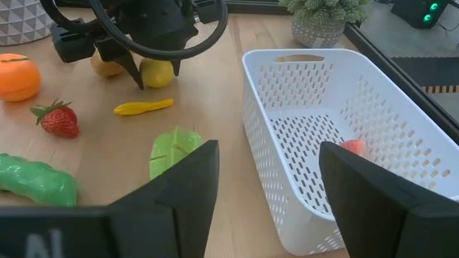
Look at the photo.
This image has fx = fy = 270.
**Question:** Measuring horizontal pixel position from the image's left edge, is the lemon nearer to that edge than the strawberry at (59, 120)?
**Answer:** no

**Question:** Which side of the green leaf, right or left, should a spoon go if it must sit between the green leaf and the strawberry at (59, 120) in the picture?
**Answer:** left

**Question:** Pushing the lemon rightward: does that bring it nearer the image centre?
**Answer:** yes

